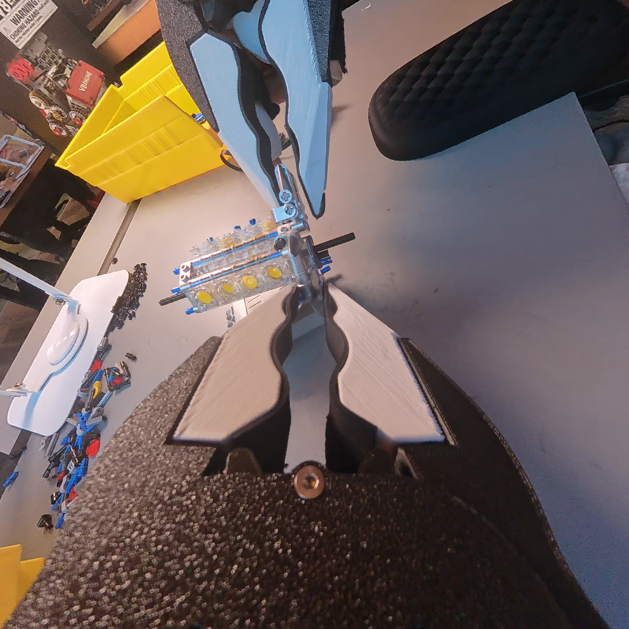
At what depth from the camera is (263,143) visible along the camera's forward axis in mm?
159

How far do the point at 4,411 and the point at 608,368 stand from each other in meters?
0.661

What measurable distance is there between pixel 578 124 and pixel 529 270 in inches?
4.70

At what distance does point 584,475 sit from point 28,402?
56.2 centimetres

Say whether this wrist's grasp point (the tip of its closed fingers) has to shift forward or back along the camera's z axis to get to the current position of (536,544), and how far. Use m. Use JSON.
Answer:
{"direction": "back", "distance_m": 0.105}

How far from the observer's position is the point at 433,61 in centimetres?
24.7

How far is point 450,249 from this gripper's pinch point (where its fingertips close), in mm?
109

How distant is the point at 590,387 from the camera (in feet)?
0.425

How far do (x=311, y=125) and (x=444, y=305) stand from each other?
0.135 meters

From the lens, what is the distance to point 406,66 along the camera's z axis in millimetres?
262

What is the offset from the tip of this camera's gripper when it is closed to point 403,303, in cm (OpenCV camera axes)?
(6.4, 0.7, 3.6)

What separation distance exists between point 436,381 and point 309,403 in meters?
0.126

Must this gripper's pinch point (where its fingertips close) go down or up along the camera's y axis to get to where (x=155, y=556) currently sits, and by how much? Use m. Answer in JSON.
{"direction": "down", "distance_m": 0.053}

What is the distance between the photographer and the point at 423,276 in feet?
0.625

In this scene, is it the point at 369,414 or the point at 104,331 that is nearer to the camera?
the point at 369,414

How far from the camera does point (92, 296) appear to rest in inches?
15.81

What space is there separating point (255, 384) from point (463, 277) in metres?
0.161

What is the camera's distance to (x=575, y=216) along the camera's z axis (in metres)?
0.162

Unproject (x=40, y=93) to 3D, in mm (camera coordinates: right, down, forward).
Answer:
(-461, -372, 443)

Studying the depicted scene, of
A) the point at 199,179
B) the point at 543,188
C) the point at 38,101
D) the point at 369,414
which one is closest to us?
the point at 369,414

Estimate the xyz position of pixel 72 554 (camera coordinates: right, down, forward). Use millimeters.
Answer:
(-42, 42, 46)

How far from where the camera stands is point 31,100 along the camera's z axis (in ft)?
1.440

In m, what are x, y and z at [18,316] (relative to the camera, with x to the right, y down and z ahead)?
(-2.726, 0.023, 2.428)

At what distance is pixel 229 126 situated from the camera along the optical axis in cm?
15.3

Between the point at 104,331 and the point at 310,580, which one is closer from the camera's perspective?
the point at 310,580

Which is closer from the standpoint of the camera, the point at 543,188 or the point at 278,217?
the point at 278,217

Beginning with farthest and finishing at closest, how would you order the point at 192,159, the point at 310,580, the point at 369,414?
the point at 192,159
the point at 369,414
the point at 310,580
